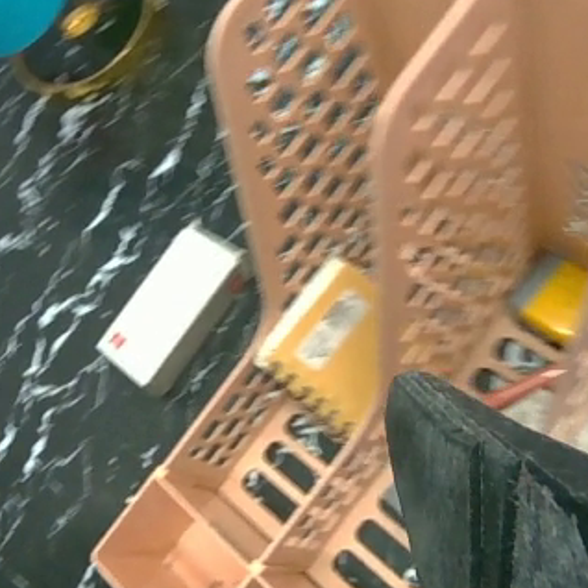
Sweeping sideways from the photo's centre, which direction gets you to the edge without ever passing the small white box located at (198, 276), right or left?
Right.
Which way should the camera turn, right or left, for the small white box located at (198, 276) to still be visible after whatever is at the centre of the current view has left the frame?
Left.
